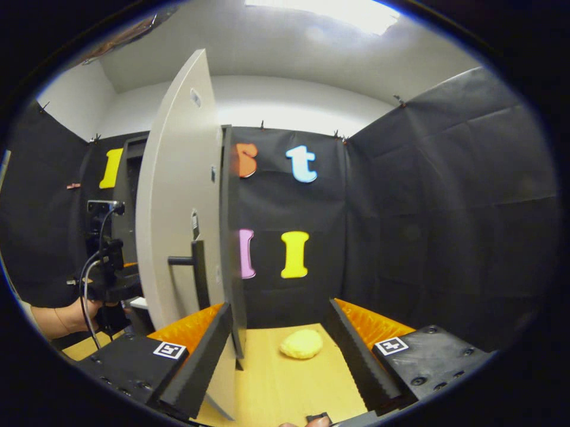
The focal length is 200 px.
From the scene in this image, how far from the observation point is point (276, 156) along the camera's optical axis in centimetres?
105.1

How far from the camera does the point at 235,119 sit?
1.145 m

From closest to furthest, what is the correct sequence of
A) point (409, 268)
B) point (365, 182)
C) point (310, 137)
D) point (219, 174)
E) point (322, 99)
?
point (219, 174), point (409, 268), point (365, 182), point (310, 137), point (322, 99)

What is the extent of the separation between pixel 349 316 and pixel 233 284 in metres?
0.384

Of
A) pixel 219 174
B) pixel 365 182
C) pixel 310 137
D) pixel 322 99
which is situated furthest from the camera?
pixel 322 99

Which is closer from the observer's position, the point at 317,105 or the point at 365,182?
the point at 365,182

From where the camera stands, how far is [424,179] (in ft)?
1.902

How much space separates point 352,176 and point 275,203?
0.501 meters

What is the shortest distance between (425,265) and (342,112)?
4.664 ft

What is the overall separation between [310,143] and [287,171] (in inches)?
11.44

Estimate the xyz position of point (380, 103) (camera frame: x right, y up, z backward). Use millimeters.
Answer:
(1052, 1362, -1573)

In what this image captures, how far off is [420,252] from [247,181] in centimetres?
89.7

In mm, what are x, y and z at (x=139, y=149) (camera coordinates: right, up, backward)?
(-435, 224, -424)

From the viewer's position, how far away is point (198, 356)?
6.0cm

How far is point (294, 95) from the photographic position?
131.6cm

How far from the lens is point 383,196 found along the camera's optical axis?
82.1 centimetres

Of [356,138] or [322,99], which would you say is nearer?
[356,138]

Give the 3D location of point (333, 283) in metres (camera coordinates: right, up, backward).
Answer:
(0.287, -0.460, -1.030)

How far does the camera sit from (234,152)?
543 millimetres

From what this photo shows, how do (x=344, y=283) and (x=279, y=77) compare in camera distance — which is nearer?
(x=344, y=283)

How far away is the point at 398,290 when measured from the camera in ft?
2.130

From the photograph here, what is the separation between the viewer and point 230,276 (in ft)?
1.339

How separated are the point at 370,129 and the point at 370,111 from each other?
0.895m
